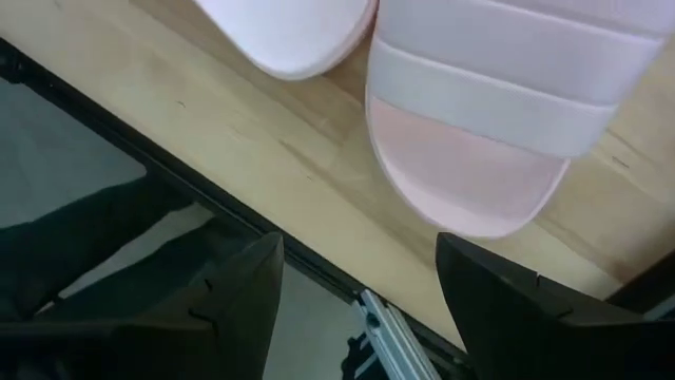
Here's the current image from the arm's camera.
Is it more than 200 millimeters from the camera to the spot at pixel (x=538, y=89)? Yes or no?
no
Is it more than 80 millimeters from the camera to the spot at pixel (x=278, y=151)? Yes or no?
yes
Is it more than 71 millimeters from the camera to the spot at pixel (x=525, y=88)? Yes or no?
yes
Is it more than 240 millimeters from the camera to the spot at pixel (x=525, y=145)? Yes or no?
no
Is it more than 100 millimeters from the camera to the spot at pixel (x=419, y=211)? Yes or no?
yes
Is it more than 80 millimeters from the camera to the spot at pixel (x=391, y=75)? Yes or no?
yes
